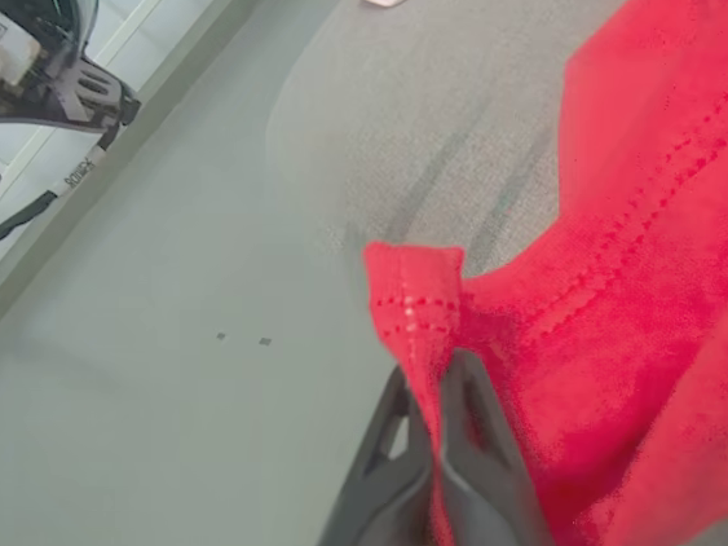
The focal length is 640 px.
Report the depth value at the point at (455, 227).
About 26.8 cm.
How much further away from here is the point at (448, 8) than the point at (550, 158)?
About 13.5 cm.
Guess how far the point at (494, 171) is from the lens.
About 26.8 cm.
Is the point at (477, 164) more than 21 cm from where the picture was taken?
Yes.
What depth would a depth sensor at the camera report for the point at (508, 146)?
About 26.9 cm.
Could you work out the distance between the point at (448, 8) and the point at (477, 164)?
About 14.4 cm.
Please tell me the depth of the point at (460, 148) as seen from the camera.
About 29.8 cm.
